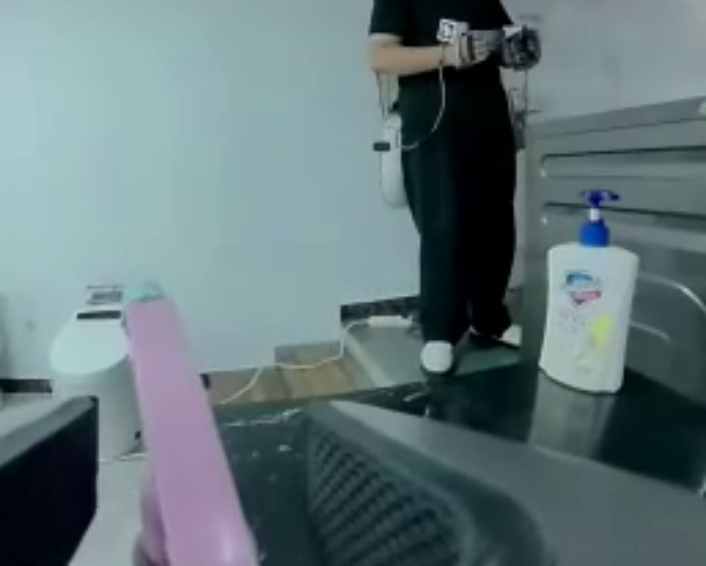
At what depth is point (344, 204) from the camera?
205.7 cm

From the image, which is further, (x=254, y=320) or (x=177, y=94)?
(x=254, y=320)

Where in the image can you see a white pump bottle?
[591,303]

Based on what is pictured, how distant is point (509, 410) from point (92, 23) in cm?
208.5

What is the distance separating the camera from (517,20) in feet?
7.04

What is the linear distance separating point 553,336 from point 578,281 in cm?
6.9

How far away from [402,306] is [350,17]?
149.2cm

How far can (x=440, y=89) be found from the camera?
1.37m

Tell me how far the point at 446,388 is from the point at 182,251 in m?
1.67

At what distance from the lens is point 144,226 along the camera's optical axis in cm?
175.4

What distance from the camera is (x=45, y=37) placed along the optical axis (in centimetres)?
132.2

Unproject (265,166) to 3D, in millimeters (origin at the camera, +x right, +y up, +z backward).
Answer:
(-396, 543, -1871)

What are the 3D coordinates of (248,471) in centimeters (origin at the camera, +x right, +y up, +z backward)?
(-7.6, -15.5, -32.9)

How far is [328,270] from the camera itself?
212.0 centimetres

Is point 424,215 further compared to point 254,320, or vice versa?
point 254,320

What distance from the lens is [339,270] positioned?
214.0 cm

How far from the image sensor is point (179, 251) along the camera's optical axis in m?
1.84

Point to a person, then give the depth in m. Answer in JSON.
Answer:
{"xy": [449, 152], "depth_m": 1.444}

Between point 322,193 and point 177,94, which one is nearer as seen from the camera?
point 177,94
